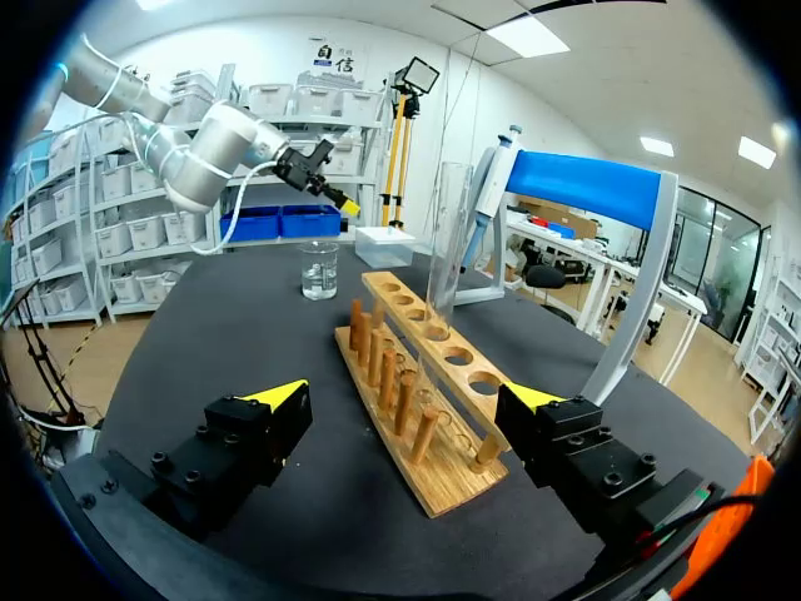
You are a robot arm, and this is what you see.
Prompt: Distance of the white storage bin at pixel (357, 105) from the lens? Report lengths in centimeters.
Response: Around 147.6cm.

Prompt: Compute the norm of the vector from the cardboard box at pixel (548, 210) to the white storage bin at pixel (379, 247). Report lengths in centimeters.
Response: I get 302.4cm.

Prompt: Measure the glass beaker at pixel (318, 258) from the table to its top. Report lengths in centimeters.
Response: I'd say 8.0cm.

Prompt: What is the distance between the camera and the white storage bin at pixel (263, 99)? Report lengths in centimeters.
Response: Somewhere near 116.7cm.

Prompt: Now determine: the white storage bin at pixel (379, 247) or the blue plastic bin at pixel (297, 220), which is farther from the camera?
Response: Probably the blue plastic bin.

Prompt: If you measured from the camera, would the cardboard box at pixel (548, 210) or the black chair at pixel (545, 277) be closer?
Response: the black chair

